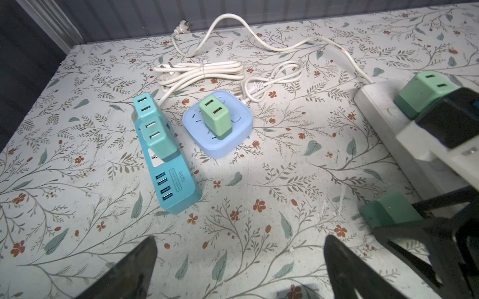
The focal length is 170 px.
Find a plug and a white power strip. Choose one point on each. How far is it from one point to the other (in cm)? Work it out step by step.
Plug: at (215, 112), depth: about 21.8 cm
White power strip: at (433, 179), depth: about 20.6 cm
Gap across the image: about 28.0 cm
Depth gap = 21.8 - 20.6 = 1.2 cm
Total distance = sqrt(gap across the image^2 + depth gap^2) = sqrt(28.0^2 + 1.2^2) = 28.0 cm
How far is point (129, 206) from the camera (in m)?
0.245
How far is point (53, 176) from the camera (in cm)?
27.5
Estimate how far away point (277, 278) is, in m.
0.194
